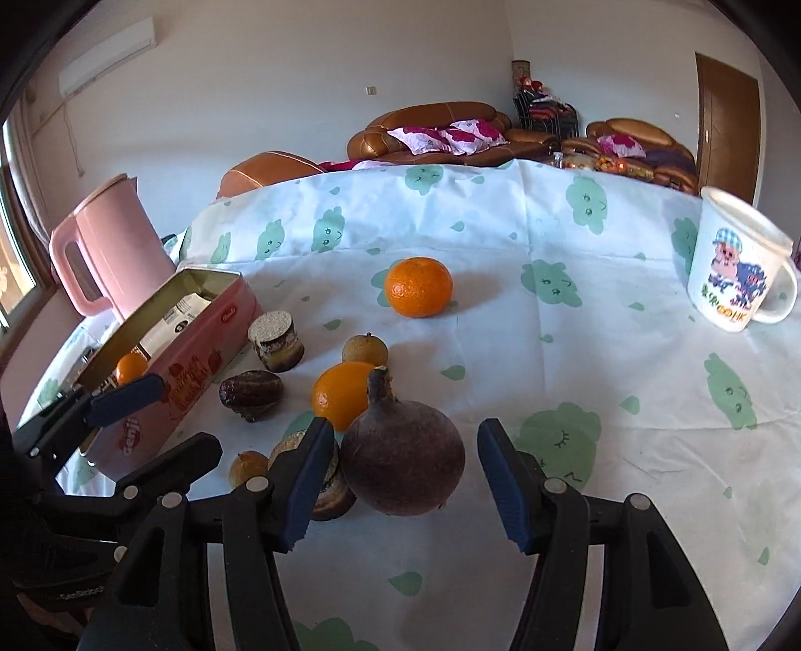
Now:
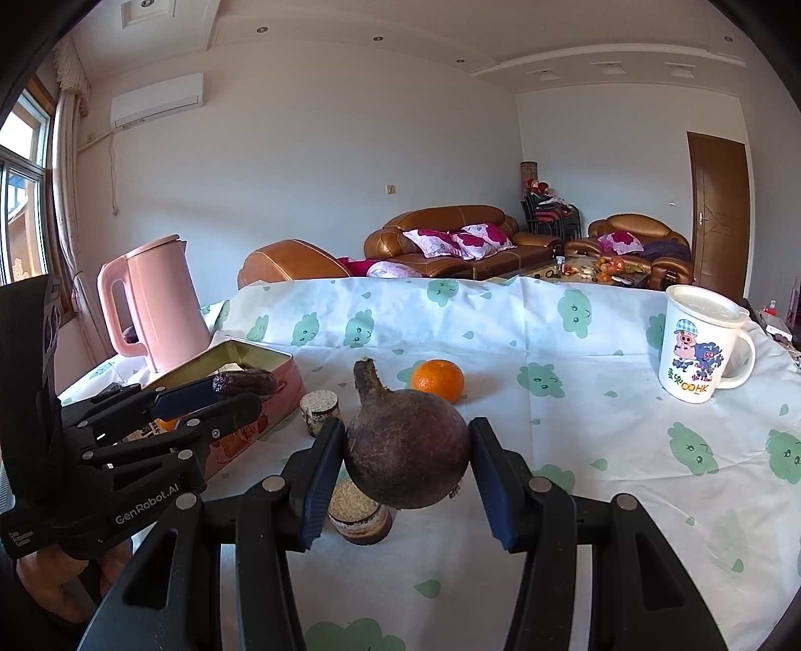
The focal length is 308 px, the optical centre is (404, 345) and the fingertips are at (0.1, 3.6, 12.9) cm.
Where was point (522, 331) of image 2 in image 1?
[524, 221]
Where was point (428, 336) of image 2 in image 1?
[409, 230]
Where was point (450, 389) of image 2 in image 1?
[433, 296]
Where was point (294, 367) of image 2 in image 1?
[244, 287]
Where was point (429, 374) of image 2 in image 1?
[405, 277]
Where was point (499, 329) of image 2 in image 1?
[495, 219]
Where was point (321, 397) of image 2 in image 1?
[272, 321]
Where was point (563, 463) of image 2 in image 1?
[585, 401]
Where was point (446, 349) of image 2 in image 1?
[431, 244]
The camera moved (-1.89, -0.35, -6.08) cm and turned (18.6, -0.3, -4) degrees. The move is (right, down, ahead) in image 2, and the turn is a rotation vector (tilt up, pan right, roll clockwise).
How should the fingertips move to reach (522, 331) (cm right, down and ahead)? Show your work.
Same point in image 1: (524, 221)
Lens distortion: too large to triangulate
Depth ~ 34.7 cm
Right of the camera ~ 14.1 cm
Down from the camera ~ -1.7 cm
From the fingertips = (right, down, depth) - fingertips = (14.1, -1.7, 34.7) - (0.1, 3.6, 12.9) = (14.0, -5.3, 21.8) cm
Is that point where the fingertips would close? no
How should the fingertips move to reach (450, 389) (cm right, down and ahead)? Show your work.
Same point in image 1: (433, 296)
Lens distortion: small
Without the rotation = (433, 296) rotated by (-18.6, 0.3, 4) degrees = (435, 399)
Disparity in x = 435 - 450 = -15 px
Pixels from centre = 435 - 404 = 31 px
Depth = (focal length * move right - pixels from centre * move ahead) / disparity = (308 * (-1.89) - 31 * (-6.08)) / (-15) = (-582.12 - (-188.48)) / (-15) = -393.64 / (-15) = 26.2 cm
Right of the camera ~ 4.0 cm
Down from the camera ~ 3.9 cm
From the fingertips = (right, down, depth) - fingertips = (4.0, 3.9, 26.2) - (0.1, 3.6, 12.9) = (3.9, 0.3, 13.3) cm
Is that point where the fingertips would close? no
